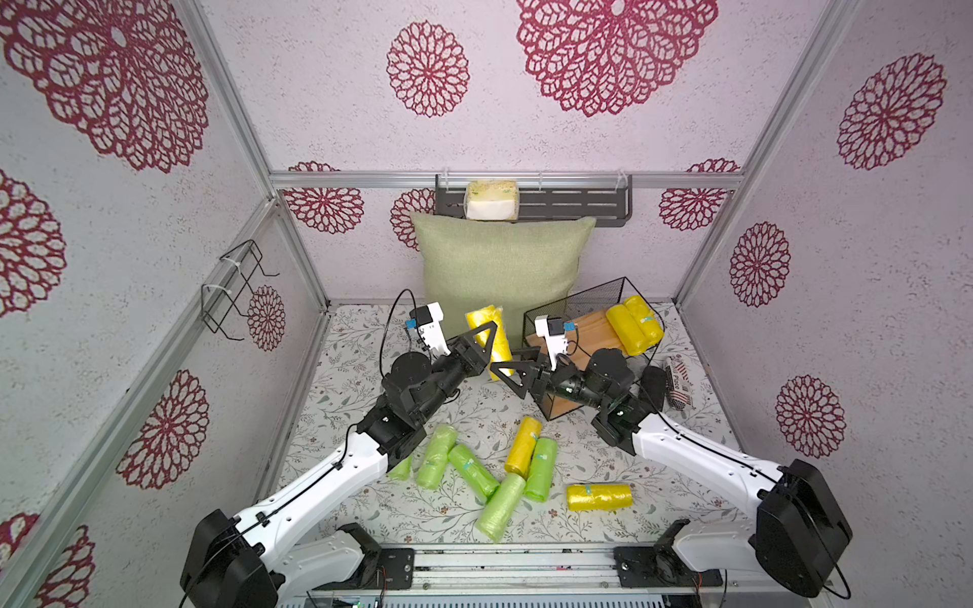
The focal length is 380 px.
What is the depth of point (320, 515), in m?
0.470
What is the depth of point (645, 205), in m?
1.027
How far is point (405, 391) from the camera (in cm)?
51.4
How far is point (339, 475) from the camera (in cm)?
48.3
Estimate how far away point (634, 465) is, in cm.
89.5
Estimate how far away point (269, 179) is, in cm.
92.6
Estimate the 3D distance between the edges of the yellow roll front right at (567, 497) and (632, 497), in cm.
13.6
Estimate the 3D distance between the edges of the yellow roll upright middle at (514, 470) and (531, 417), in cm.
13.5
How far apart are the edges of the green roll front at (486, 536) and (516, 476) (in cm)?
13.8
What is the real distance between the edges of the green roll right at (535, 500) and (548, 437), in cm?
14.5
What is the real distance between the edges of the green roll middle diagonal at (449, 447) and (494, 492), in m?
0.144
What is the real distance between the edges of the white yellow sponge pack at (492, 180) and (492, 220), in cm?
9.7
